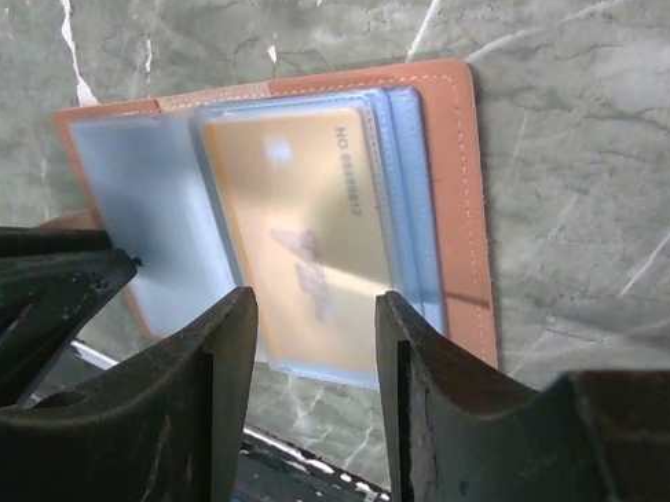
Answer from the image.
I'd like the distance from the camera to pixel <260, 123>. I need it in mm.
158 mm.
I'd like the distance from the camera to pixel <369, 168>. I need it in mm.
146 mm.
I'd like the distance from the camera to pixel <238, 293>. I need it in mm.
142 mm.
I'd like the distance from the camera to pixel <621, 297>. I need it in mm.
138 mm.
I'd like the distance from the camera to pixel <7, 336>. I need it in mm.
182 mm.
I'd like the distance from the camera to pixel <138, 295>. I need it in mm.
227 mm.
